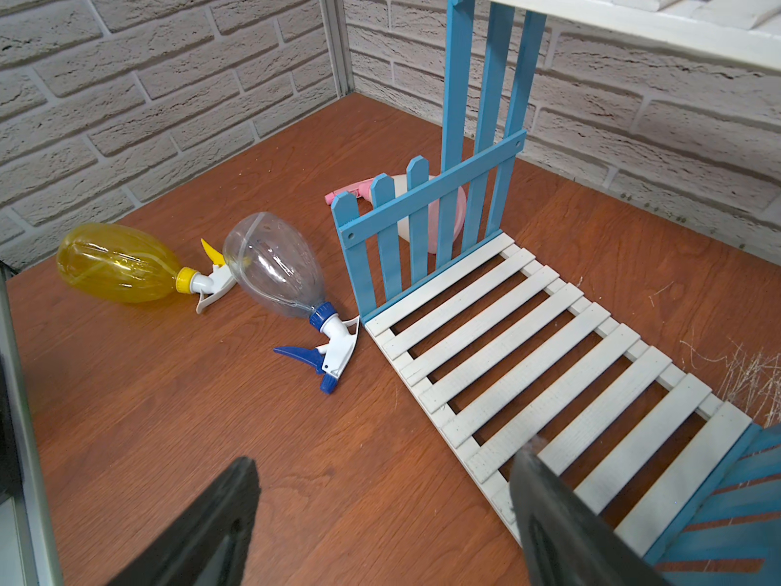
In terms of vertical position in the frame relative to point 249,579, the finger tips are further up.
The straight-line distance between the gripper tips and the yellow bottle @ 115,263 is 449mm.
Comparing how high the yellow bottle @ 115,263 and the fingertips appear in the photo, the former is higher.
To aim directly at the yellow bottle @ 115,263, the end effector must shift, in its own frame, down.
